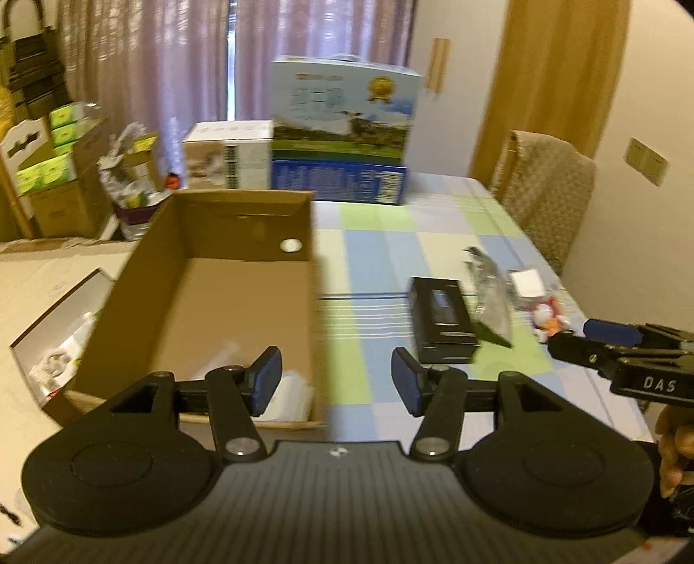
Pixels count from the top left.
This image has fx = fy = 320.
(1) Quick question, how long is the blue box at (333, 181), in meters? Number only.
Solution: 0.280
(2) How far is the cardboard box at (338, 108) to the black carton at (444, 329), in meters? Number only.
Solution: 0.430
